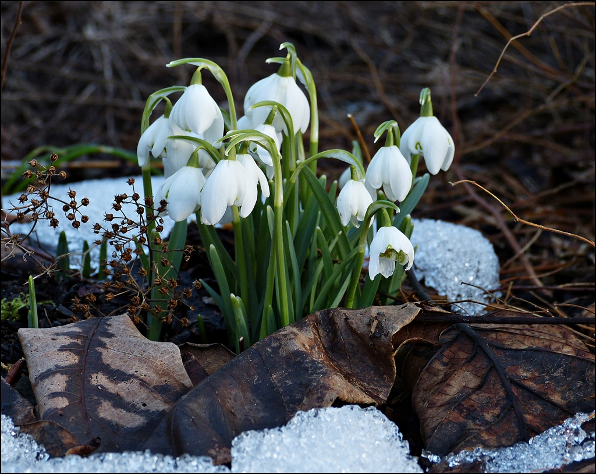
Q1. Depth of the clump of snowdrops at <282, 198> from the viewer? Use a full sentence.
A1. In this image, the depth of the clump of snowdrops at <282, 198> is roughly 0.417 metres.

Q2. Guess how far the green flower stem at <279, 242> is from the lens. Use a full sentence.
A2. The photo places the green flower stem at <279, 242> at a depth of 0.413 metres.

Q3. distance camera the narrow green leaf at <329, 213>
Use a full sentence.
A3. The narrow green leaf at <329, 213> is at a depth of 0.448 metres.

